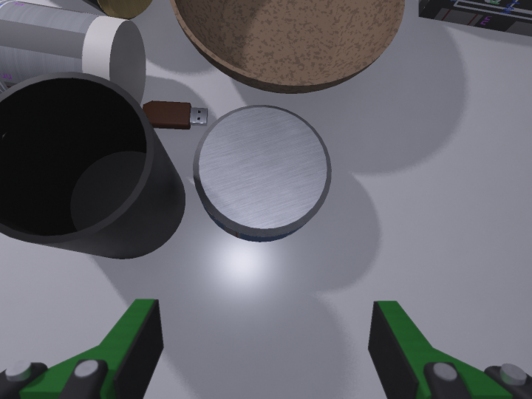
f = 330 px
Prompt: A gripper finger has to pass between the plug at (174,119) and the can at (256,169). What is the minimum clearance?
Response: 1.3 centimeters

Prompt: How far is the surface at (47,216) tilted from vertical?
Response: 0 deg

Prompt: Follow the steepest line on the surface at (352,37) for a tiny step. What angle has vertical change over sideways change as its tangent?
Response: 45 deg

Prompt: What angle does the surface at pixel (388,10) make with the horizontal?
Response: 68 deg

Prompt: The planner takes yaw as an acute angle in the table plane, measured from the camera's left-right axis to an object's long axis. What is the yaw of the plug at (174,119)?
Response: 1 deg

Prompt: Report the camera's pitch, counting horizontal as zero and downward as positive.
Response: 75 deg

